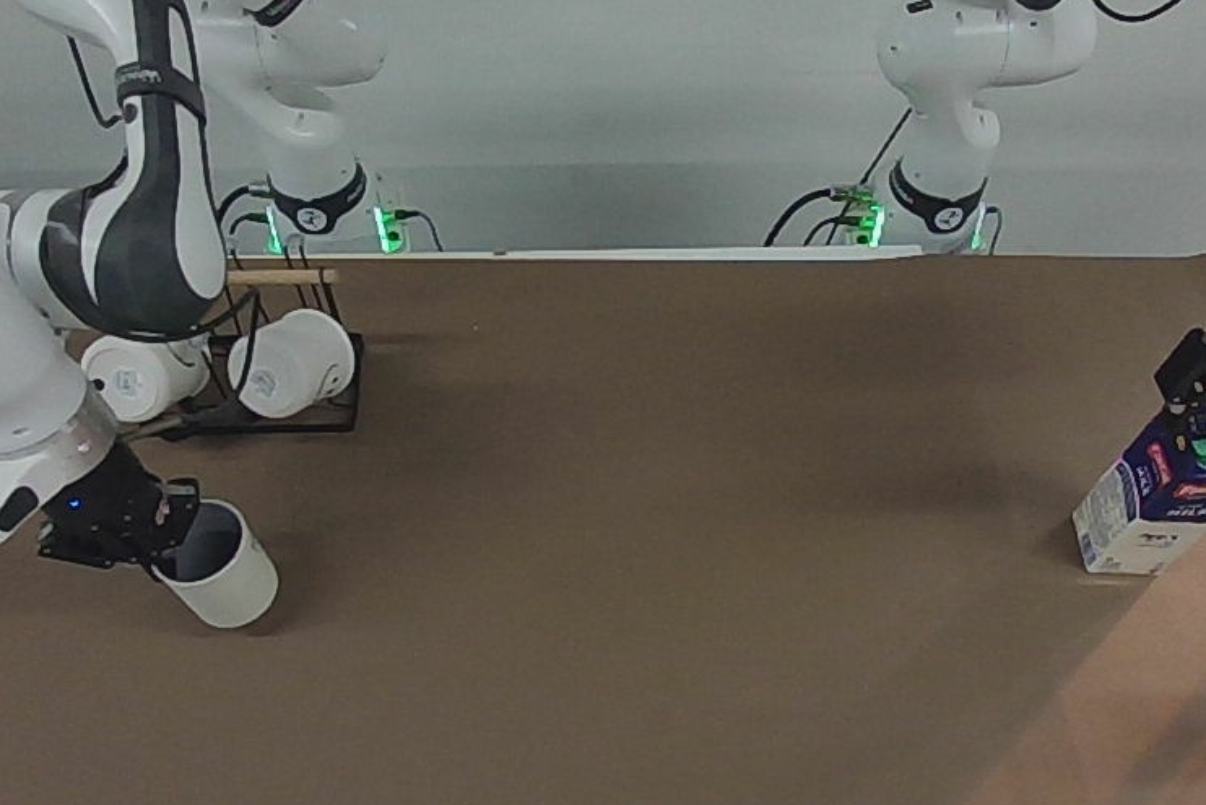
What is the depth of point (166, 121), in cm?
66.3
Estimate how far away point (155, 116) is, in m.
0.662
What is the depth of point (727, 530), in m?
1.022
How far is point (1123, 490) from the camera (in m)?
0.939
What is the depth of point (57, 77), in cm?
168.9
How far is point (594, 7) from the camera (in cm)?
163.2
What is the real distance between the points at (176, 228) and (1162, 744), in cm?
90.7
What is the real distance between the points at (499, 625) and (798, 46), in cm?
121.5
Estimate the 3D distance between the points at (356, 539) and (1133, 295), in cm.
95.9
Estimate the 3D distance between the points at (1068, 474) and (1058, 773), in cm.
33.1
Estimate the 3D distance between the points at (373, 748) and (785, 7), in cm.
134.5
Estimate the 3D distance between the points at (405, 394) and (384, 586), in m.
0.242
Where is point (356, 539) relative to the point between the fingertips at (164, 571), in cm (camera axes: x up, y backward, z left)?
1.6, -14.2, -12.6
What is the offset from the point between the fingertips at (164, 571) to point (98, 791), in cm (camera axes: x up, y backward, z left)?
-18.8, 0.6, 5.5
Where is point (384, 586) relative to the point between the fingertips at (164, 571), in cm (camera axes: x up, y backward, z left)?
-2.8, -11.3, -16.1
